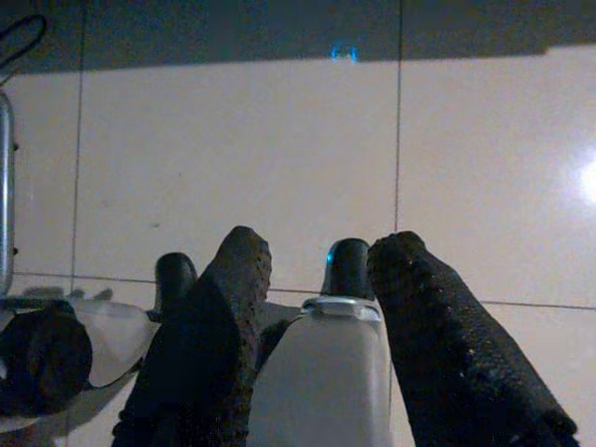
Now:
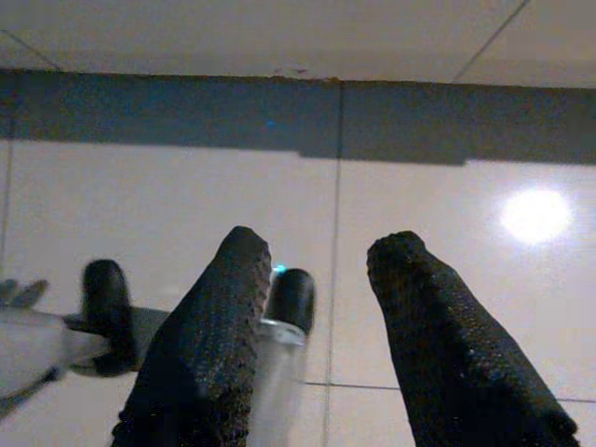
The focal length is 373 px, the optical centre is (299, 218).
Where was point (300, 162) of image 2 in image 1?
[358, 68]
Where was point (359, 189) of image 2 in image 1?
[425, 87]
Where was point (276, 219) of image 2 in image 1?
[336, 124]
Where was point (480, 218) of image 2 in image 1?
[566, 108]
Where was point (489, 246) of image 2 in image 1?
[578, 138]
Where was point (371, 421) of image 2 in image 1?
hidden
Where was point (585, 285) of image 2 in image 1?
out of view
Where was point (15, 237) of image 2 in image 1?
[93, 160]
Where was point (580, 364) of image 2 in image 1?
out of view
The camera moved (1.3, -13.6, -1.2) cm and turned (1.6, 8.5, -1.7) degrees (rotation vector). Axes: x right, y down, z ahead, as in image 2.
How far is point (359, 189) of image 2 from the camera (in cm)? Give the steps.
In image 1: (425, 87)
Lens distortion: small
With the camera's turn undone = (425, 87) rotated by (-1.6, -8.5, 1.7) degrees = (368, 106)
Parallax in y = 106 − 189 = -83 px
Pixels from centre = 106 − 218 = -112 px
Depth = (focal length × move down − pixels from centre × move ahead) / parallax = (373 × (-13.6) − (-112) × (-1.2)) / (-83) = (-5072.8 − 134.4) / (-83) = -5207.2 / (-83) = 62.7 cm
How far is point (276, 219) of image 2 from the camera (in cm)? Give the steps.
In image 1: (336, 124)
Lens distortion: small
With the camera's turn undone = (336, 124) rotated by (-1.6, -8.5, 1.7) degrees = (283, 136)
Parallax in y = 136 − 219 = -83 px
Pixels from centre = 136 − 218 = -82 px
Depth = (focal length × move down − pixels from centre × move ahead) / parallax = (373 × (-13.6) − (-82) × (-1.2)) / (-83) = (-5072.8 − 98.4) / (-83) = -5171.2 / (-83) = 62.3 cm
